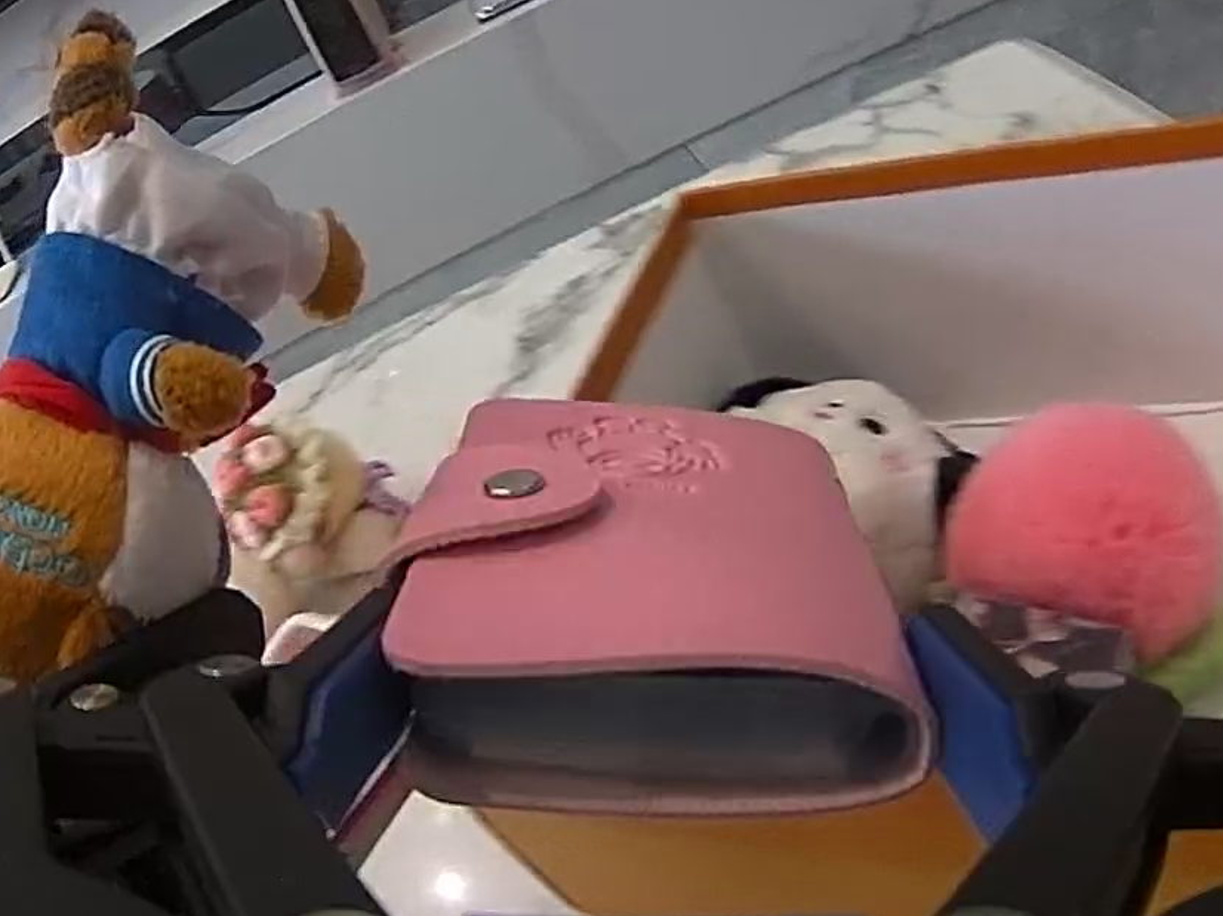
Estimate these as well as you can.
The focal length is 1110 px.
[request] Would it be accurate to say the black-and-white plush at (895,465) is farther from the camera than the pink wallet at (640,611)?
[reply] Yes.
[request] If this photo were mirrored horizontally, which would appear on the left, the fluffy pink pom-pom at (1093,518) or the black-and-white plush at (895,465)?
[reply] The fluffy pink pom-pom.
[request] Coming at the black-and-white plush at (895,465) from the side opposite the fluffy pink pom-pom at (1093,518): is that the left or right in the camera image?
[reply] Left.
[request] For which would a laser rangefinder at the camera measure a shorter light flight time: the pink wallet at (640,611) or the fluffy pink pom-pom at (1093,518)?
[reply] The pink wallet.
